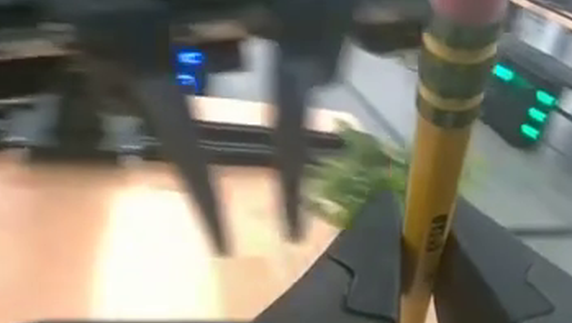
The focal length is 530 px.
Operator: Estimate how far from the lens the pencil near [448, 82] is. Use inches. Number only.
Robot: 2.3
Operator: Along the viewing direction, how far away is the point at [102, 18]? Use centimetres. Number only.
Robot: 16.1
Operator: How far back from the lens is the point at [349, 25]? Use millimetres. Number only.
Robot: 179
